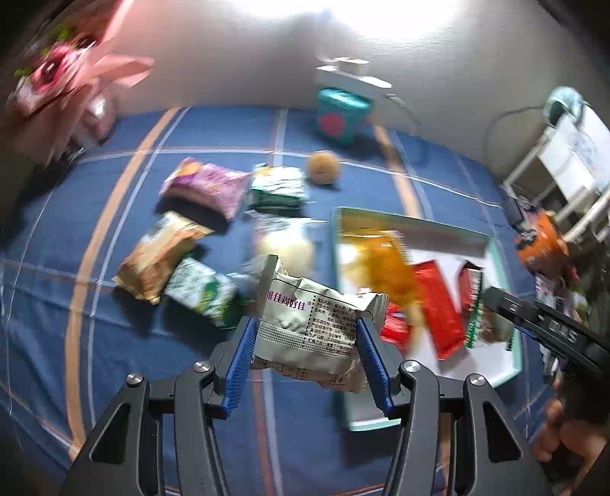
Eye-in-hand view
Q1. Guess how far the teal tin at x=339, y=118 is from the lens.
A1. Approx. 32.4 centimetres

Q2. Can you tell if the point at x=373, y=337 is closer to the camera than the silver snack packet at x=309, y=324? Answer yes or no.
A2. Yes

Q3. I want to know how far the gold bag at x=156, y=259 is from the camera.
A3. Approx. 20.7 centimetres

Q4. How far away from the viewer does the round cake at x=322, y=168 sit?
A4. Approx. 29.9 centimetres

